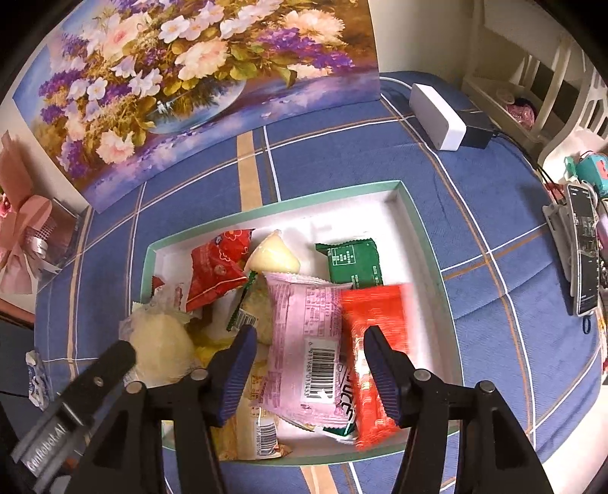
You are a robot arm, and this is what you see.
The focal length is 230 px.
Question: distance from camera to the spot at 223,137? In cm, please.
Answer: 30.7 centimetres.

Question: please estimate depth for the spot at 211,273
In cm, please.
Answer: 17.9 centimetres.

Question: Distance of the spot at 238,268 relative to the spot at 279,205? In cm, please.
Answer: 7.6 centimetres.

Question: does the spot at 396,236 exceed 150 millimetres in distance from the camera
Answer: Yes.

